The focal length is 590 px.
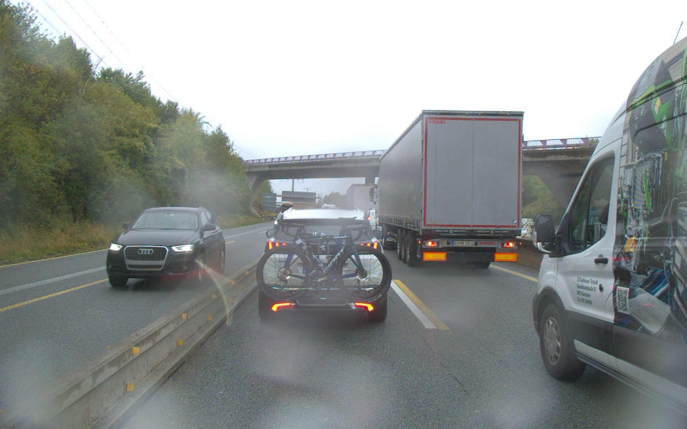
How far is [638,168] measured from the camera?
4.32 m

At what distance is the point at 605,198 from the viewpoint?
5240mm

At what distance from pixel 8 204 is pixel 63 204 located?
4999mm

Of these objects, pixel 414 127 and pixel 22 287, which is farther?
pixel 414 127

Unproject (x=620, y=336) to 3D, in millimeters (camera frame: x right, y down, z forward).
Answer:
(2075, 868, 4438)

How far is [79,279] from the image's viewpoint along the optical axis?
13.4 metres

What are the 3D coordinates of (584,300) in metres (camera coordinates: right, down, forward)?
(2.10, 0.71, 5.16)

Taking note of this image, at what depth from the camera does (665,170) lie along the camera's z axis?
3953mm

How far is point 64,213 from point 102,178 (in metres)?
4.78

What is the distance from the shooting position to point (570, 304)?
5.40 meters

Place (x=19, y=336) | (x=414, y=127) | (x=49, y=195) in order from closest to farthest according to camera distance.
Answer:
(x=19, y=336) < (x=414, y=127) < (x=49, y=195)

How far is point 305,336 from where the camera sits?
7008 mm

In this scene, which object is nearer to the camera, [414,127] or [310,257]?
[310,257]

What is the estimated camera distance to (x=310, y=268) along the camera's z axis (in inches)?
295

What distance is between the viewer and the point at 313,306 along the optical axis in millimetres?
7029

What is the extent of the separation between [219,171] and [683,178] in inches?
2857

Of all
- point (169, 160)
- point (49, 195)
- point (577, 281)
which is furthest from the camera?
point (169, 160)

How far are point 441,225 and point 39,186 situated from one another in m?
19.7

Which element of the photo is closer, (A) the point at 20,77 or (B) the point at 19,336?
(B) the point at 19,336

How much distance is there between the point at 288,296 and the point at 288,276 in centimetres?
23

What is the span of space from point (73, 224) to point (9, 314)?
21324 mm

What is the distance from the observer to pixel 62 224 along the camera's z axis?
2661 cm

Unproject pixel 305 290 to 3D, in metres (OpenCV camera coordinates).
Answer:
(-0.45, 0.87, 7.12)
